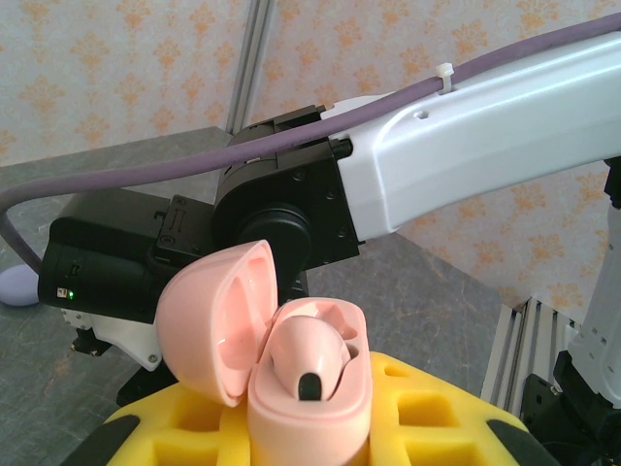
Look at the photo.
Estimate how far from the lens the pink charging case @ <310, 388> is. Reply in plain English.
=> In this image, the depth of the pink charging case @ <310, 388> is roughly 56 millimeters.
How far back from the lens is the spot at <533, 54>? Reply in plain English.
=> In this image, the depth of the spot at <533, 54> is roughly 175 millimeters.
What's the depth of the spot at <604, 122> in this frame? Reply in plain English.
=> From where the picture was taken, the spot at <604, 122> is about 171 millimeters away.
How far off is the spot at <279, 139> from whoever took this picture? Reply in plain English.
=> The spot at <279, 139> sits 166 millimeters from the camera.
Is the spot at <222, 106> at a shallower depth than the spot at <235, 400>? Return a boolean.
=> False
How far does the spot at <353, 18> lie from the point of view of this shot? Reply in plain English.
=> The distance between the lens and the spot at <353, 18> is 702 millimeters.
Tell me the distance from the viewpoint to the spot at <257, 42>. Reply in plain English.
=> Relative to the camera, the spot at <257, 42> sits at a depth of 803 millimeters.
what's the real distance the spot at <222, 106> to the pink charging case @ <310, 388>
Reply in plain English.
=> Taking depth into account, the spot at <222, 106> and the pink charging case @ <310, 388> are 895 millimeters apart.
